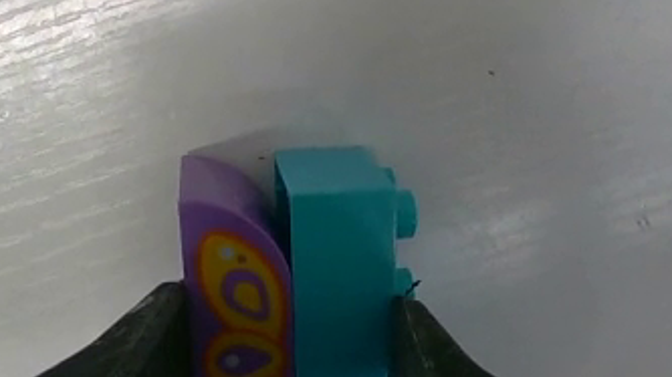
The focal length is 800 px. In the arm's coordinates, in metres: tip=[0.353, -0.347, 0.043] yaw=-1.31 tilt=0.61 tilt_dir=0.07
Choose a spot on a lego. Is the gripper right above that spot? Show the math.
Lego: pixel (344, 206)
Going straight down, the gripper lands at: (290, 311)
Offset right in the picture ≈ 0.008 m
Offset up in the picture ≈ 0.023 m
Picture right, in the arm's axes = (cos(yaw), sin(yaw)) = (cos(-1.31), sin(-1.31)) = (0.258, -0.966)
Picture up, in the arm's axes = (-sin(yaw), cos(yaw)) = (0.966, 0.258)
Move = offset right × picture right + offset up × picture up = 0.008 × (0.258, -0.966) + 0.023 × (0.966, 0.258) = (0.024, -0.002) m
Target = tip + move = (0.353, -0.347) + (0.024, -0.002) = (0.377, -0.349) m
Length of the move = √(0.024² + (-0.002)²) = 0.024 m
Lined up (within 0.02 m)? 0.024 ≥ 0.02, so no
